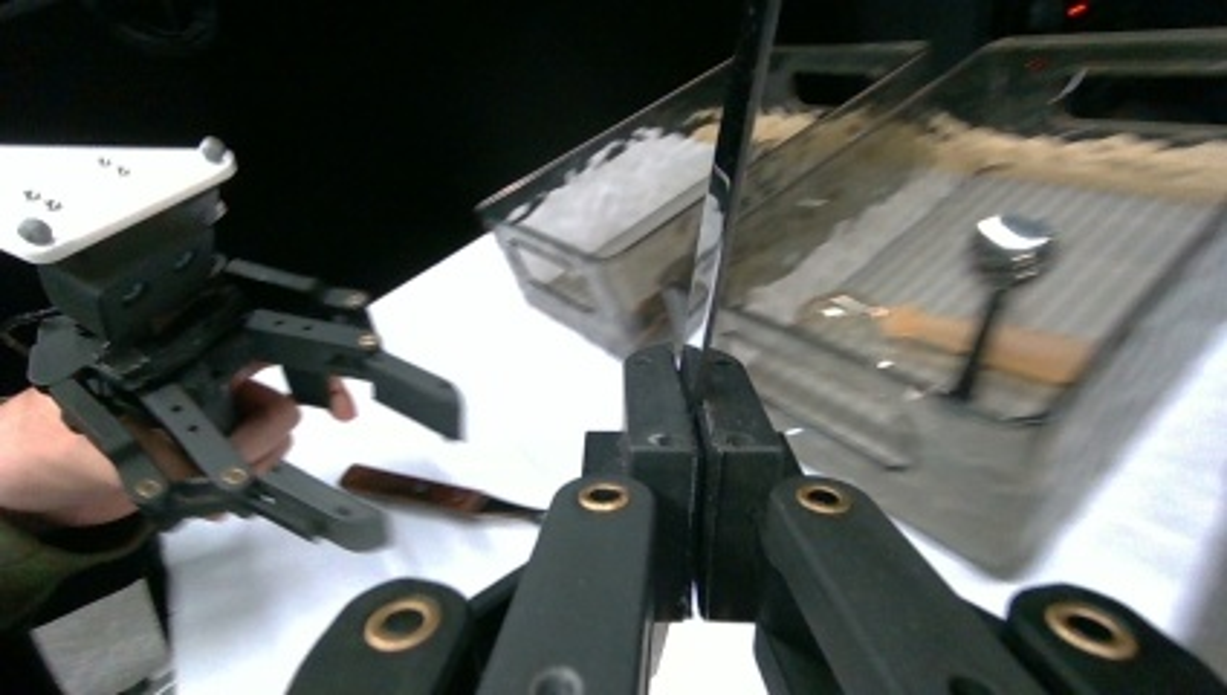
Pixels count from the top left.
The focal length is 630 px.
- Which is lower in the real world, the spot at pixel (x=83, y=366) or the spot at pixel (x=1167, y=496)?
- The spot at pixel (x=1167, y=496).
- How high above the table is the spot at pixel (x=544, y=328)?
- 0.0 centimeters.
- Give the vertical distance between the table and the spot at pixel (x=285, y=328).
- 12.4 centimeters.
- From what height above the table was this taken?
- 21.2 centimeters.
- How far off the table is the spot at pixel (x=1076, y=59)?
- 6.6 centimeters.
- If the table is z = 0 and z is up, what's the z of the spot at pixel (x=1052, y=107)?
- 4.0 centimeters.
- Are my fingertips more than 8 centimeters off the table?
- Yes.
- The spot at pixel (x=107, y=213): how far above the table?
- 18.5 centimeters.
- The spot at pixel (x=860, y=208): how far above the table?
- 3.8 centimeters.
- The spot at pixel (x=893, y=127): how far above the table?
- 6.9 centimeters.
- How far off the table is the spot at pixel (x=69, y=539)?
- 7.3 centimeters.
